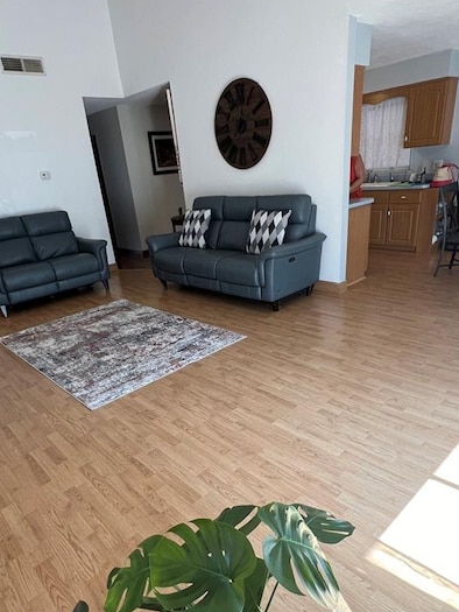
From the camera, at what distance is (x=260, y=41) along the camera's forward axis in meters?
4.27

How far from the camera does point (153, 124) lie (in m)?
6.98

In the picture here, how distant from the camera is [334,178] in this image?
13.2 feet

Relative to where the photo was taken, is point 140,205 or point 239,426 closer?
point 239,426

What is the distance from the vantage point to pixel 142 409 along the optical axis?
8.18ft

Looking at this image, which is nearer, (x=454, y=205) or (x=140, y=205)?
(x=454, y=205)

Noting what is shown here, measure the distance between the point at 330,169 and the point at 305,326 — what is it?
155cm

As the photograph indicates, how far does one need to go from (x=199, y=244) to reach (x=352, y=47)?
7.28 ft

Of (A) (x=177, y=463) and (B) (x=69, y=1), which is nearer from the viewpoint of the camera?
(A) (x=177, y=463)

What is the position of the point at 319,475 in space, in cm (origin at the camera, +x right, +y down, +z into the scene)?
(42, 79, 180)

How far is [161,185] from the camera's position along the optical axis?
715cm

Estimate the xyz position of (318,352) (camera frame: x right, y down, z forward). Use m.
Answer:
(0.67, 0.37, 3.05)

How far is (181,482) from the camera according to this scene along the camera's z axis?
184cm

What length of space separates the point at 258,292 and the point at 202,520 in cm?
329

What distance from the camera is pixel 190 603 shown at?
54 cm

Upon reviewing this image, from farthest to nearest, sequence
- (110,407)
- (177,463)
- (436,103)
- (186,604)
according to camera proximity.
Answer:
(436,103), (110,407), (177,463), (186,604)

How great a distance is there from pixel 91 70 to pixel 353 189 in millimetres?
3961

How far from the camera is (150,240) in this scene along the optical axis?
4.87 metres

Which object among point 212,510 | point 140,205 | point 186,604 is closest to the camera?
point 186,604

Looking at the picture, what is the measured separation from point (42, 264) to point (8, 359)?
1.57 metres

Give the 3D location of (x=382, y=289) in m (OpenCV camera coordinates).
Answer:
(1.61, -0.13, 4.36)

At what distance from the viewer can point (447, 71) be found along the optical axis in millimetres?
5649

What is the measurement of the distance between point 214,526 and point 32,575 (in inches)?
49.7
